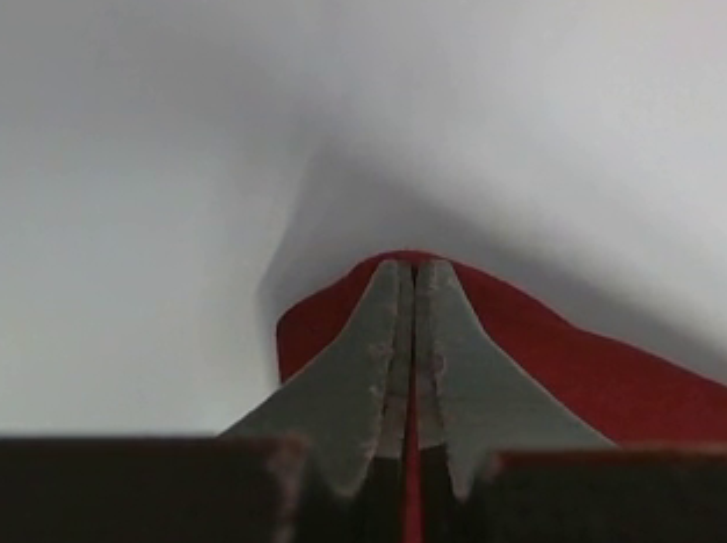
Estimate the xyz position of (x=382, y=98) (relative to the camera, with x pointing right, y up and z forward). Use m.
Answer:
(0.004, 0.033, 0.167)

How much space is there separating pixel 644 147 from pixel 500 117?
0.114 ft

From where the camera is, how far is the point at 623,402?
0.652ft

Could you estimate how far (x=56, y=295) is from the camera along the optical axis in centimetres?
16.7

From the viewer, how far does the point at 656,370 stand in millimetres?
205

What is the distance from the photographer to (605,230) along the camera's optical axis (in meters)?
0.19

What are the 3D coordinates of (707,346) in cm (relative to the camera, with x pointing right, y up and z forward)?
(8.2, -1.8, 21.1)

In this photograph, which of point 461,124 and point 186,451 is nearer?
point 186,451

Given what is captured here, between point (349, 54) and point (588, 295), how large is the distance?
77 mm

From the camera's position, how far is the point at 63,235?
0.16m

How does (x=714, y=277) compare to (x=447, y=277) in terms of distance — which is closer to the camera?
(x=447, y=277)

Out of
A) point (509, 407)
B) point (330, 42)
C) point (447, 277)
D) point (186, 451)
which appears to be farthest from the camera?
point (330, 42)

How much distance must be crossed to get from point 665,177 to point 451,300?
0.09m

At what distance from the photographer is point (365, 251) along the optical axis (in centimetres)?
17.9

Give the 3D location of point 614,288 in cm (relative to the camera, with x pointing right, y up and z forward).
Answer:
(5.6, -0.4, 19.7)

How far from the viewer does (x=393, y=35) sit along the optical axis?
163 millimetres

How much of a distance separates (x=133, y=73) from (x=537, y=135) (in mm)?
79

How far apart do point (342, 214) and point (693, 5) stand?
8.4 cm

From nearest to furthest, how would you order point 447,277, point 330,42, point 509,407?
1. point 509,407
2. point 447,277
3. point 330,42

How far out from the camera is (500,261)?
0.19 metres

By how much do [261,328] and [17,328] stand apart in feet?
0.14

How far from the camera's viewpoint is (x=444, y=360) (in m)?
0.10

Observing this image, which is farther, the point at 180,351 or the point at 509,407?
the point at 180,351
